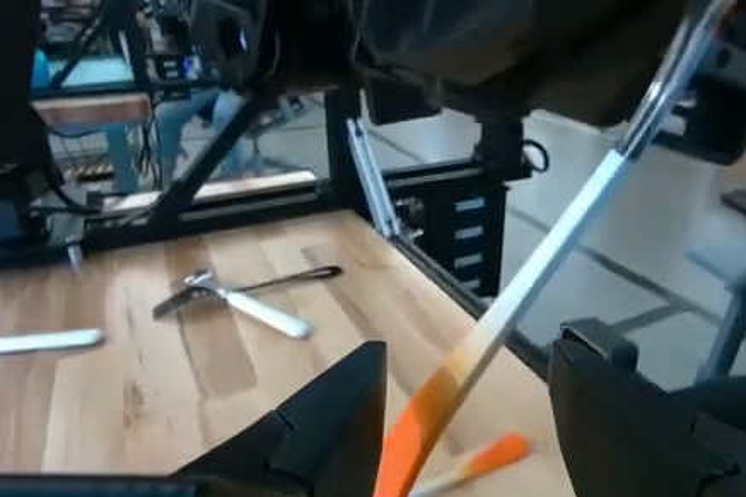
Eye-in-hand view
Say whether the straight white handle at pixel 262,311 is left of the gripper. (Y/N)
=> Y.
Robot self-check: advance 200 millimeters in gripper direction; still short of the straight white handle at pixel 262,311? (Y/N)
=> Y.
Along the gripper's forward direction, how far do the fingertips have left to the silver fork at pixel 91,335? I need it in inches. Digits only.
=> 11.8
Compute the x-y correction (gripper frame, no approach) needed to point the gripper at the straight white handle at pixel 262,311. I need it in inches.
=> left by 6.0 and down by 5.5
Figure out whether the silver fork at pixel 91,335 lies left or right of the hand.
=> left
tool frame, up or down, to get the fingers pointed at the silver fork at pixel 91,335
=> down
